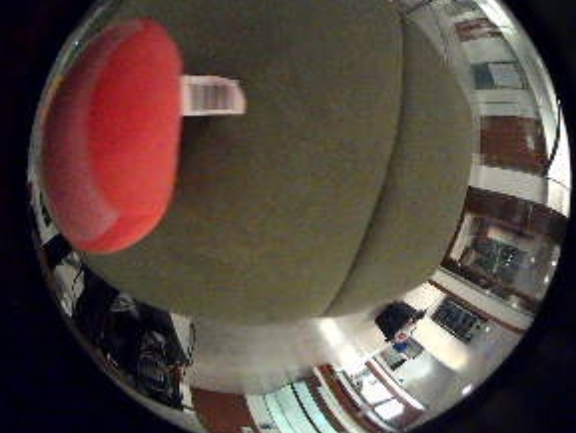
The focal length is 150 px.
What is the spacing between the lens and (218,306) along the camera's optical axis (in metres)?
0.177

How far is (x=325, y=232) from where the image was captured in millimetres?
173

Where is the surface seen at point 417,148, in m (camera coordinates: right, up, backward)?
(0.209, 0.098, -0.171)

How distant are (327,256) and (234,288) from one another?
12.0cm

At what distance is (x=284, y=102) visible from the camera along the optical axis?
0.359 feet

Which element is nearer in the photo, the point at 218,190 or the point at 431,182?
the point at 218,190

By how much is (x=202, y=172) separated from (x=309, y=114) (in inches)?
4.43

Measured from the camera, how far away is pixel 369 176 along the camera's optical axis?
0.532 ft

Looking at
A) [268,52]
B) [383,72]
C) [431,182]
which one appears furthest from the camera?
[431,182]

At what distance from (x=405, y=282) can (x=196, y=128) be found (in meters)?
0.509

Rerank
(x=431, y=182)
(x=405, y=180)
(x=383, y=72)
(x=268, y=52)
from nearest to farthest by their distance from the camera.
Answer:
(x=268, y=52) < (x=383, y=72) < (x=405, y=180) < (x=431, y=182)

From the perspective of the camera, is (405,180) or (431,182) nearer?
(405,180)

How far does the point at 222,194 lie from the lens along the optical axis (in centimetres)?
12.8

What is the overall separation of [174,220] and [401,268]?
39.8 centimetres

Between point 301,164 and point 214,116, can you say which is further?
point 301,164

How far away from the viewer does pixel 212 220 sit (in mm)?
135

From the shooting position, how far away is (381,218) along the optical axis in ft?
0.633

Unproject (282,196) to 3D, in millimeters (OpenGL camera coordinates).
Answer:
(-6, 19, -143)

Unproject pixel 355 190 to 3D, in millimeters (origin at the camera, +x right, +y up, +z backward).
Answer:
(79, 28, -164)

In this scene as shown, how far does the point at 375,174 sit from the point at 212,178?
0.183 m

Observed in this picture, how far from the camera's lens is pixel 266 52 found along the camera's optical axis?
85 mm

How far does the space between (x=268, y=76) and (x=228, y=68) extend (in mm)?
38

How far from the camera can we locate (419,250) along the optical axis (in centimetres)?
28.0
